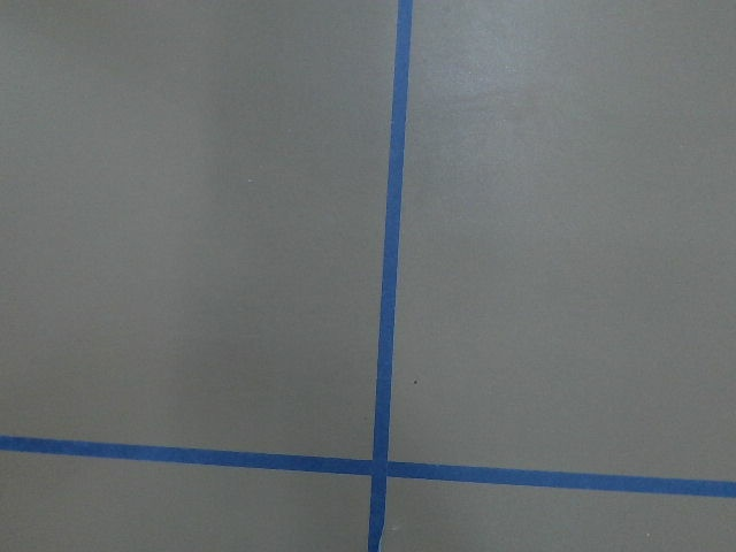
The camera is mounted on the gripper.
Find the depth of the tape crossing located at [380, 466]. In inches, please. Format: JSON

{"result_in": 13.8}

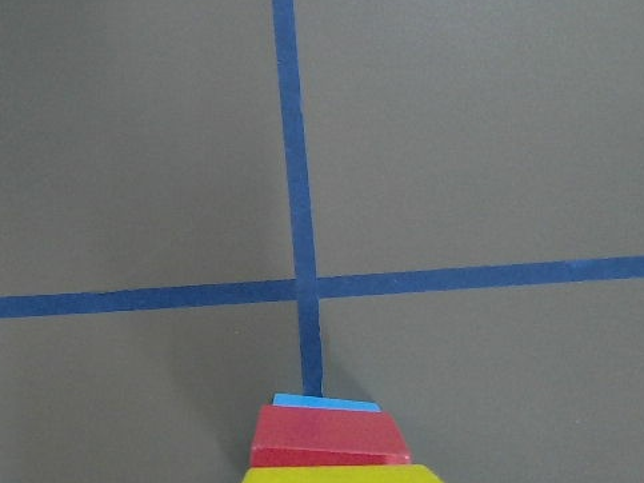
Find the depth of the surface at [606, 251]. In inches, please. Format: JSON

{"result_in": 11.5}

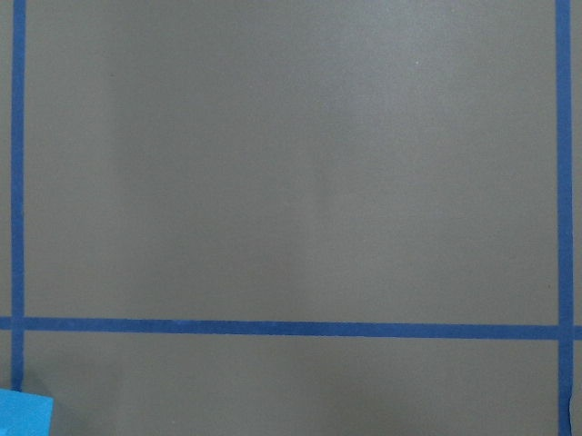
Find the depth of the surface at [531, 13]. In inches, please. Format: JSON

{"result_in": 11.6}

